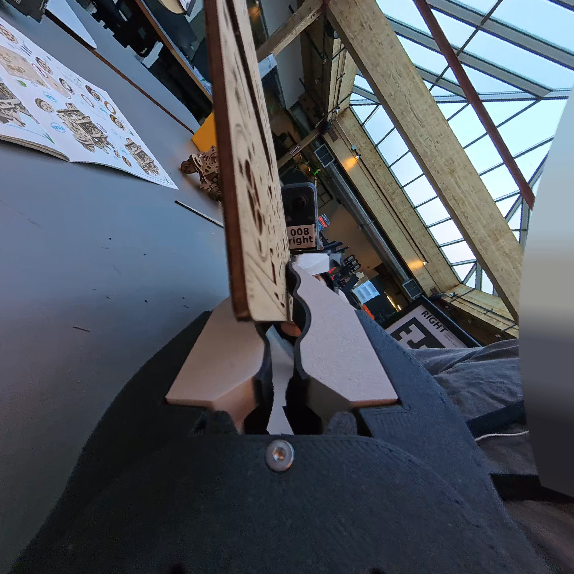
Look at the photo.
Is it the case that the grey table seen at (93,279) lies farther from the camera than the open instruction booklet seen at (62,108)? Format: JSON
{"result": false}
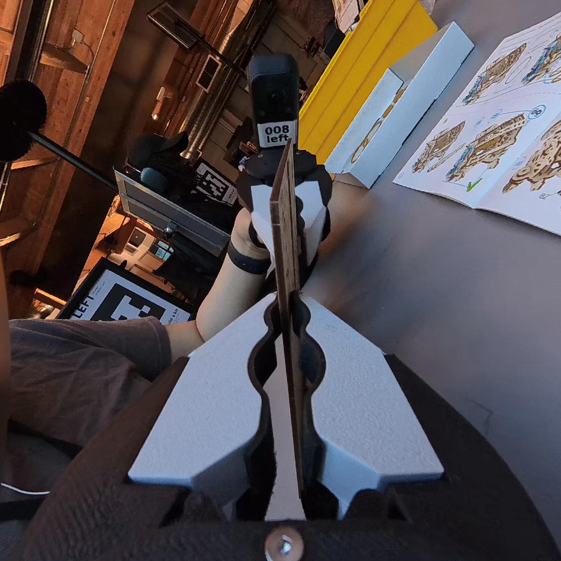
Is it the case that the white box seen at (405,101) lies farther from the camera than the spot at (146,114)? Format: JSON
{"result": false}
